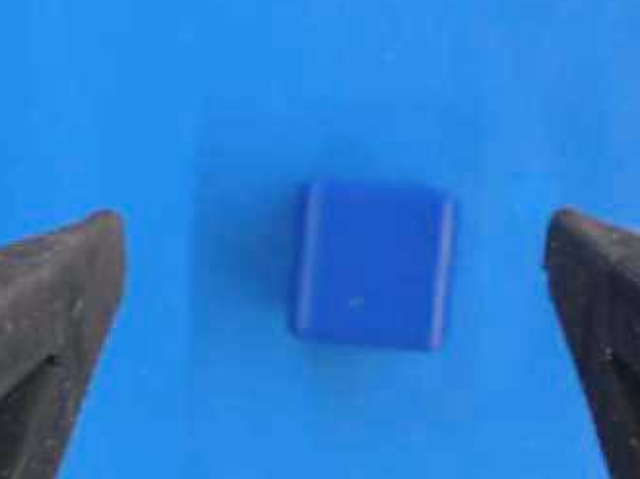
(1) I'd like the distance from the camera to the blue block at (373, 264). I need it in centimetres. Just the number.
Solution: 31.0
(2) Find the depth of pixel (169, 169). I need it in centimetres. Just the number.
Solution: 34.3
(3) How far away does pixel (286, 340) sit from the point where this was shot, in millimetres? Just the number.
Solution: 347
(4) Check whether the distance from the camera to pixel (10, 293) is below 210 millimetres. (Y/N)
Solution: Y.
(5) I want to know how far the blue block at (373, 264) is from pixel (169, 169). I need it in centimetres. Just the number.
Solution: 6.9
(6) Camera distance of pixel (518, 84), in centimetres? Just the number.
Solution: 34.5
